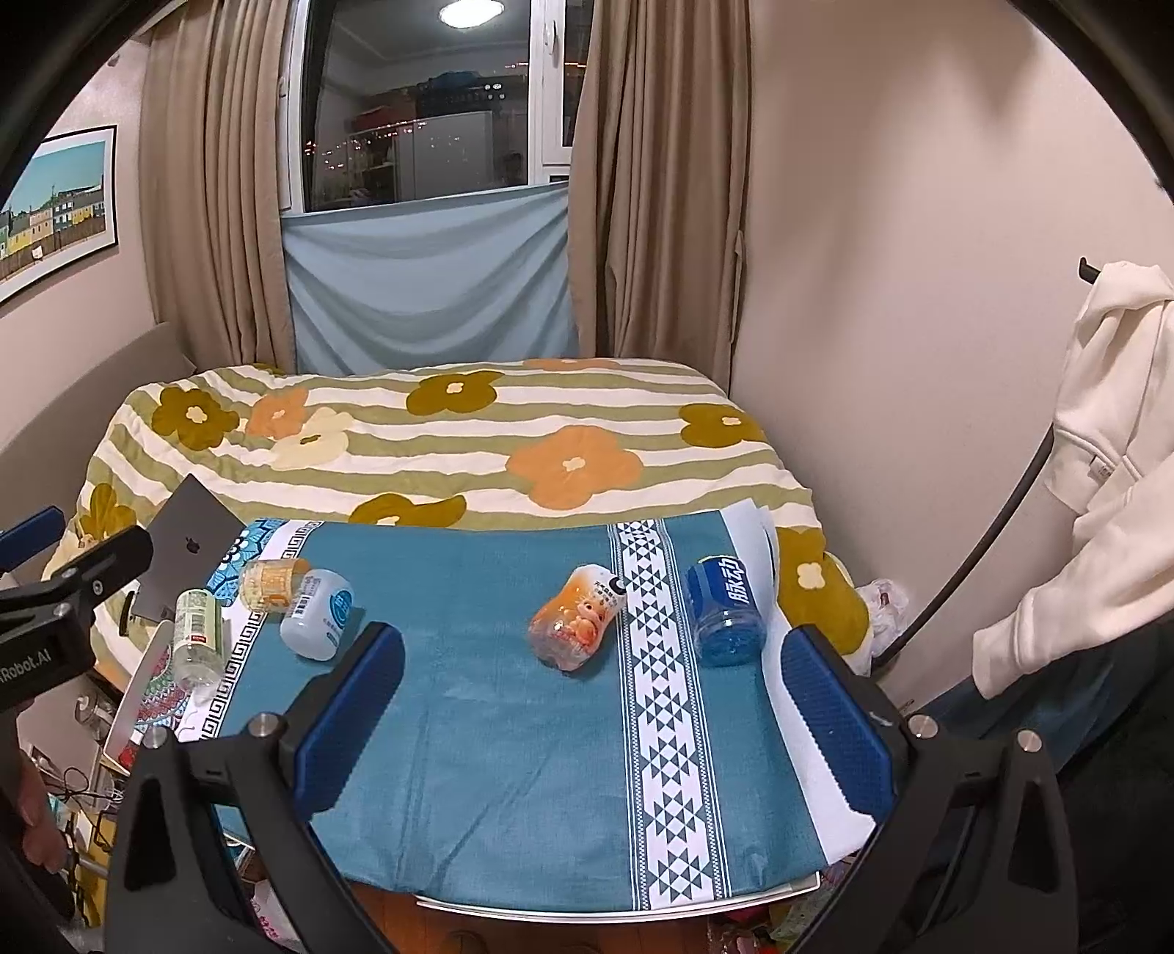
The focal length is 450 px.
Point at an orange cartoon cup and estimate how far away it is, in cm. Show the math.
Position in the image: (580, 618)
Edges: (541, 660), (616, 575)
Size in the image = √((616 − 541)² + (660 − 575)²) = 113 px
Real size ≈ 10.0 cm
Distance from the camera = focal length × real size ÷ size in the image = 450 × 10.0 ÷ 113 = 39.8 cm
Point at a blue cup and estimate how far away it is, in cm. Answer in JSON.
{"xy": [723, 611], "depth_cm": 36.3}
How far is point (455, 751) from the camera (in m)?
0.313
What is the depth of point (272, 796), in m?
0.048
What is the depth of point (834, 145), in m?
0.729
